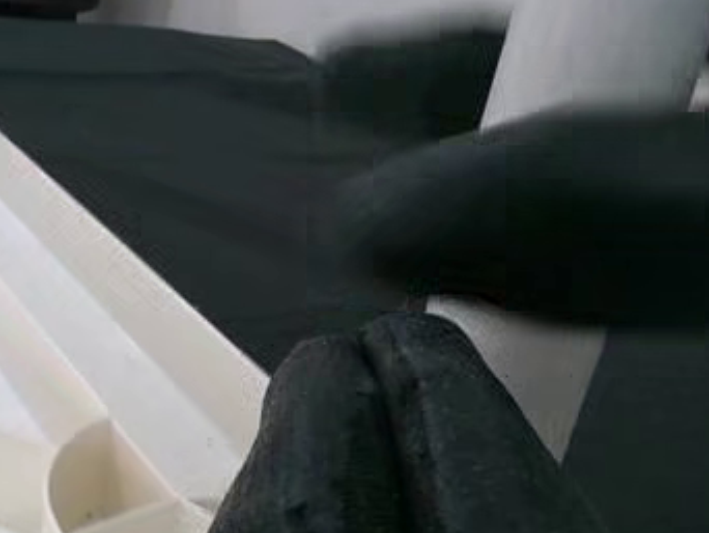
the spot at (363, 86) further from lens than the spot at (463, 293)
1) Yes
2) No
1)
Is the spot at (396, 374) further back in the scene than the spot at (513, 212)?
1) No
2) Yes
1)
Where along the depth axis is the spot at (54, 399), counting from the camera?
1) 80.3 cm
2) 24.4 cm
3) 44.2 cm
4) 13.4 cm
2)
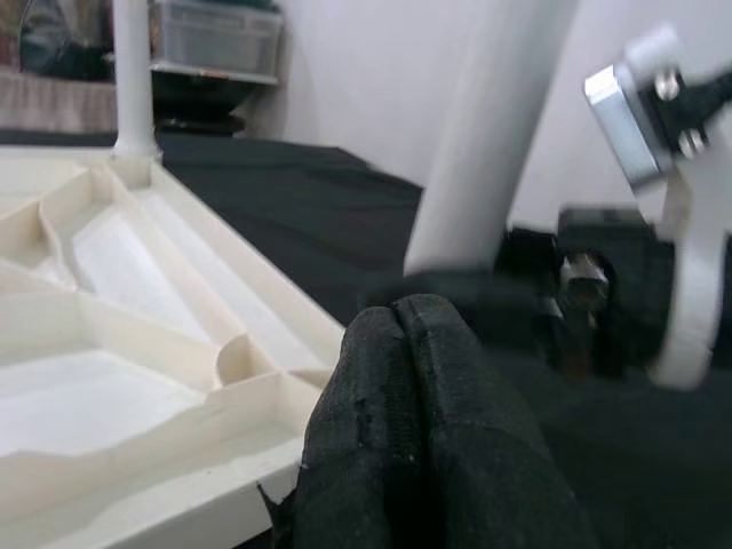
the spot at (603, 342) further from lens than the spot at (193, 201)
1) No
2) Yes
1)
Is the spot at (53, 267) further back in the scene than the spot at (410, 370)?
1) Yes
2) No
1)
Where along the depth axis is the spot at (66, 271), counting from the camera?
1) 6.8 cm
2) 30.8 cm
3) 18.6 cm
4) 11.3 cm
2)
